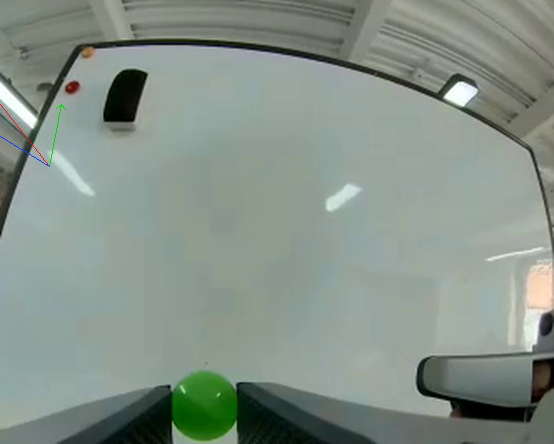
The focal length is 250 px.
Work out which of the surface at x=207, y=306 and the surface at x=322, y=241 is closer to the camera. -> the surface at x=207, y=306
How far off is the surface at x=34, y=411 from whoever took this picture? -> about 179 mm
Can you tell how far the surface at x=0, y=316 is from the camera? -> about 207 mm
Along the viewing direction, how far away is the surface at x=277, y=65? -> about 461 mm
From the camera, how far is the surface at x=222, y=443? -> about 239 mm
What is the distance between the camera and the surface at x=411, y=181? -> about 435 mm
